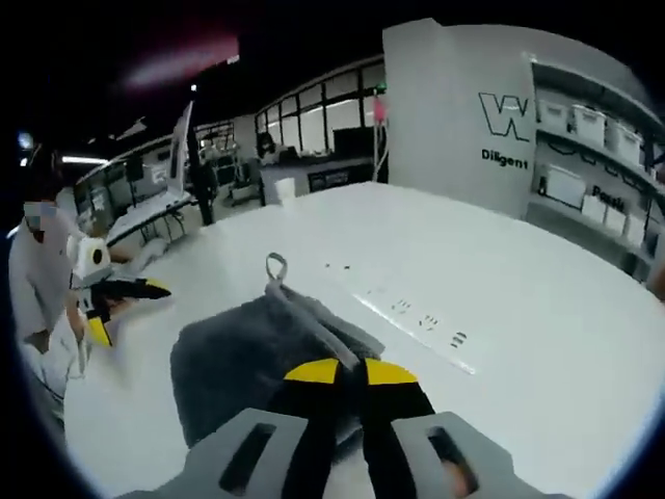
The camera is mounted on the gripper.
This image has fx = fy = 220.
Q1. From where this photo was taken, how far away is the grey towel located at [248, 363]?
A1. 14.9 centimeters

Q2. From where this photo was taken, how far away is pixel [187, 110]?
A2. 34.4 centimeters

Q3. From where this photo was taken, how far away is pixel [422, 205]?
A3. 66.7 centimeters

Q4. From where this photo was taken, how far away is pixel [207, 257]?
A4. 42.0 centimeters

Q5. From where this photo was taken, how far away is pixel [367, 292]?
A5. 30.5 centimeters

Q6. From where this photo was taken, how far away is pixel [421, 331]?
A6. 23.7 centimeters

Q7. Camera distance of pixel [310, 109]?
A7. 397.7 centimeters

